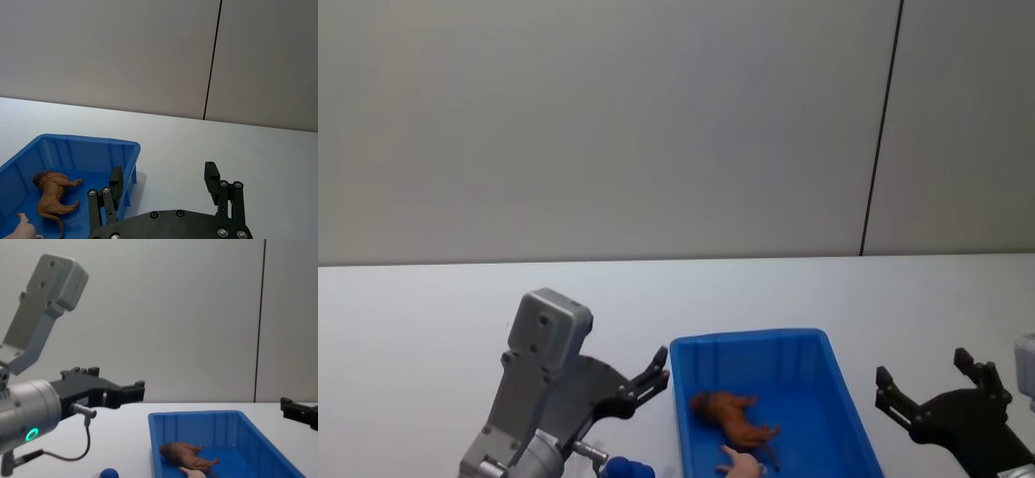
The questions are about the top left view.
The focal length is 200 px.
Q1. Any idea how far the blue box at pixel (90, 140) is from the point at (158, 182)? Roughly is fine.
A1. roughly 14 cm

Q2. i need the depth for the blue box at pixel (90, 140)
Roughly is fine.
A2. roughly 32 cm

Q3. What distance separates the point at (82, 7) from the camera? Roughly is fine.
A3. roughly 47 cm

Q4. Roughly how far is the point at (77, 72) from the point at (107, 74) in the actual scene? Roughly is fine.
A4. roughly 9 cm

